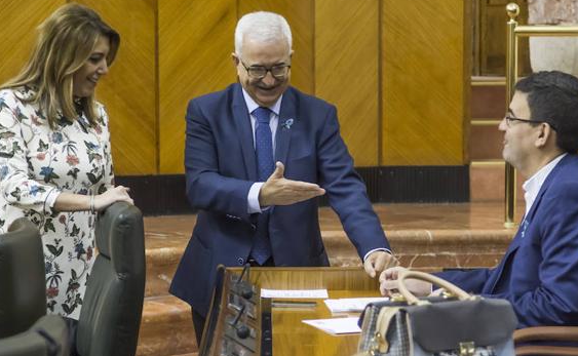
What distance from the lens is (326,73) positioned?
11000 millimetres

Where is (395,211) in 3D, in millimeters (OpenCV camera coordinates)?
(596, 189, 10617)

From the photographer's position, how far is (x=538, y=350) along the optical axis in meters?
4.39

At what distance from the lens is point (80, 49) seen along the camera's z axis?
5504 mm

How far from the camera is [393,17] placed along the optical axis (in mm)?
11081

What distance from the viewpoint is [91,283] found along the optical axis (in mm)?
5284

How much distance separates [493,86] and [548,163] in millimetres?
7601

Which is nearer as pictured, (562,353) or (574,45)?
(562,353)

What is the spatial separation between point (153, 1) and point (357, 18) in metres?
1.30

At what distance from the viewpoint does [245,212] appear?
5.30m

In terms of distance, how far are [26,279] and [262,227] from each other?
2322 mm

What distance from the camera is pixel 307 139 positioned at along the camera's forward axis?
5597mm

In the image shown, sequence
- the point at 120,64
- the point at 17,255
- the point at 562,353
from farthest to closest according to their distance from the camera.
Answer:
the point at 120,64 > the point at 562,353 > the point at 17,255

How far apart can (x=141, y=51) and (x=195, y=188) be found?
16.6ft

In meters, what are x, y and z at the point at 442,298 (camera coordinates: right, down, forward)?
(0.28, 0.22, 3.48)

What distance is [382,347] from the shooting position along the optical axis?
3308mm

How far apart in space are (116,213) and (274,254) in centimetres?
73

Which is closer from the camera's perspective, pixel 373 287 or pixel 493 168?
pixel 373 287

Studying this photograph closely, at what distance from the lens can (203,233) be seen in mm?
5589

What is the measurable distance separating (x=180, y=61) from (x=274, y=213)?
5.14 metres

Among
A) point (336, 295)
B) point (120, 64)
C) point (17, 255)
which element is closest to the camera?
point (17, 255)

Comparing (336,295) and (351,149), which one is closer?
(336,295)

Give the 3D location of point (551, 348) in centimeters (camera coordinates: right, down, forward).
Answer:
(61, 40, 442)
